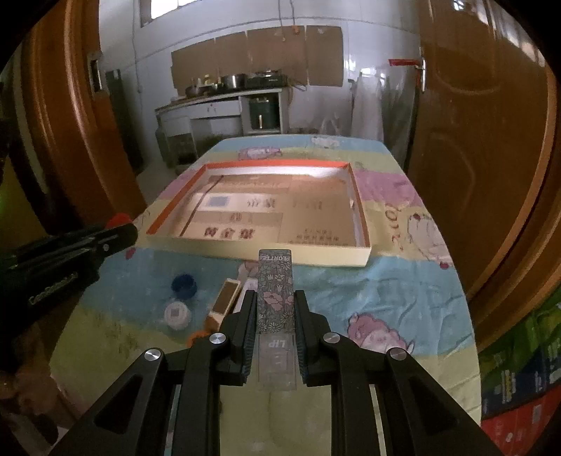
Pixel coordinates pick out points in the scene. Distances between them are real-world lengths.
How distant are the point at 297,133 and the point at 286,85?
0.473m

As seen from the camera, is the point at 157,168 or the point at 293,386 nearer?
the point at 293,386

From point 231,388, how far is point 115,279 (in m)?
0.230

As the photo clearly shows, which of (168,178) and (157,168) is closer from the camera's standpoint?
(168,178)

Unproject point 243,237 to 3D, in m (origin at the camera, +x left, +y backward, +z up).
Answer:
(0.045, -0.291, 0.004)

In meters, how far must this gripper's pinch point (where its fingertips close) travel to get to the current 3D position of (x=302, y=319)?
0.043

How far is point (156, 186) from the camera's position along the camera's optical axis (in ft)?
6.278

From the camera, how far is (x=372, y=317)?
19.3cm

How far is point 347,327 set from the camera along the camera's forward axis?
0.617 ft

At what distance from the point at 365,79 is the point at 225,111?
110.4cm

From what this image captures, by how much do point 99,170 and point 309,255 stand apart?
36.0 cm

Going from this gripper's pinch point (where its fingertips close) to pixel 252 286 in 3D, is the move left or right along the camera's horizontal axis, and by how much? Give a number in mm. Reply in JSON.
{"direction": "left", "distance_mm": 26}

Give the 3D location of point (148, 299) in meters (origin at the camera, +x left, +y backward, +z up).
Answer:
(0.158, -0.226, -0.073)

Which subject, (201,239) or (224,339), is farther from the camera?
(201,239)

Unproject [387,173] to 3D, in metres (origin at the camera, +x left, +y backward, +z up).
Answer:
(-0.243, -0.413, 0.145)

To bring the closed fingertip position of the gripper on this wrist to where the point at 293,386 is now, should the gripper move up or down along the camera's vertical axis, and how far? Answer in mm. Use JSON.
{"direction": "down", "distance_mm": 35}

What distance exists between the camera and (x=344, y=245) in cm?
26.6

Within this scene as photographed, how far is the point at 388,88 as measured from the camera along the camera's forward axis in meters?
1.338

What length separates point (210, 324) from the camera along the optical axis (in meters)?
0.188

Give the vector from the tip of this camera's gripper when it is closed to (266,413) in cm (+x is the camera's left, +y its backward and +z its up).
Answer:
(0.9, -0.7, -10.6)

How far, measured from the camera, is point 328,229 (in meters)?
0.289

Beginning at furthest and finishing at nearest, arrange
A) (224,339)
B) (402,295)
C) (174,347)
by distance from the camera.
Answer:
(402,295) > (174,347) > (224,339)

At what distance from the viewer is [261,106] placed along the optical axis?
5.017 feet

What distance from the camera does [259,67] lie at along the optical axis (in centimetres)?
157.5

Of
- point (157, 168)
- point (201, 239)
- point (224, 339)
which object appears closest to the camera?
point (224, 339)

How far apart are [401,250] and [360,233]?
63 millimetres

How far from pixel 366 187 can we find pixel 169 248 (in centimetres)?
34.8
